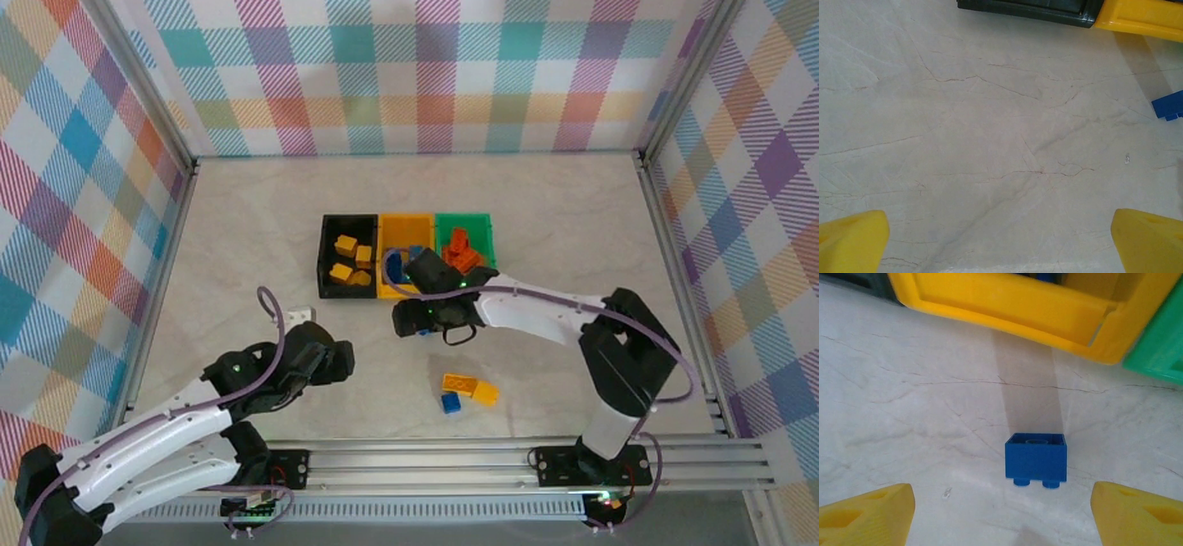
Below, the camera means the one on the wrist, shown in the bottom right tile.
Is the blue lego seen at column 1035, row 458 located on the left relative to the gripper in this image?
no
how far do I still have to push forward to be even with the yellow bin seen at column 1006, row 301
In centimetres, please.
4
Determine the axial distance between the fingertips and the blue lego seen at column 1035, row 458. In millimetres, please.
24
